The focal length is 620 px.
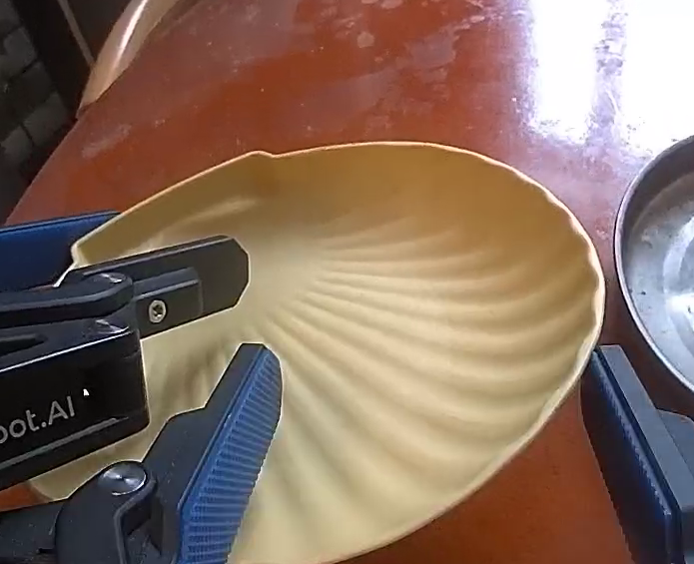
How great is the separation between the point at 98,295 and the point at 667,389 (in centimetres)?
16.4

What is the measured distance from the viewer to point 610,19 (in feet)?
1.004

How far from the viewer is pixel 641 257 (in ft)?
0.676

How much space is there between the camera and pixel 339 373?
0.144m

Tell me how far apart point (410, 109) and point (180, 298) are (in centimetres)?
18.6

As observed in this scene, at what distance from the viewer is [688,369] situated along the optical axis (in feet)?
0.590

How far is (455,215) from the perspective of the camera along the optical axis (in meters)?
0.154

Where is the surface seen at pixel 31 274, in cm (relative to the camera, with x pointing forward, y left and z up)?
(16.6, 9.4, -0.1)

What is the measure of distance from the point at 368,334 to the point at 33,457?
0.086 meters

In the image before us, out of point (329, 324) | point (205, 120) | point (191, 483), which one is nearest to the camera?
point (191, 483)

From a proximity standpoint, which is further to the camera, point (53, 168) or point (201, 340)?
point (53, 168)

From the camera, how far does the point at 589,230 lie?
224mm

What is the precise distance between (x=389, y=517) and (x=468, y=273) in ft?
0.204

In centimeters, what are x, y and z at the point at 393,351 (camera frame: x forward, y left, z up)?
(14.3, -1.1, -1.6)

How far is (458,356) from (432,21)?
26.1cm

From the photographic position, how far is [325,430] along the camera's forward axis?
0.136 metres

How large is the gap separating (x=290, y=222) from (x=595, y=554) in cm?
13.1

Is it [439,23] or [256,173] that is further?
[439,23]

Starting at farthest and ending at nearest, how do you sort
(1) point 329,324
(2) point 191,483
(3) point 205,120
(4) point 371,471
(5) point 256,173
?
(3) point 205,120
(5) point 256,173
(1) point 329,324
(4) point 371,471
(2) point 191,483

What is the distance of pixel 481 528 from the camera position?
0.554ft

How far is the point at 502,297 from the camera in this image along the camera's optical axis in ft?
0.454

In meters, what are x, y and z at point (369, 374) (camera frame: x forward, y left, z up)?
(0.142, -0.005, -0.022)

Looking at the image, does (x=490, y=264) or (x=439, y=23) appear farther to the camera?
(x=439, y=23)
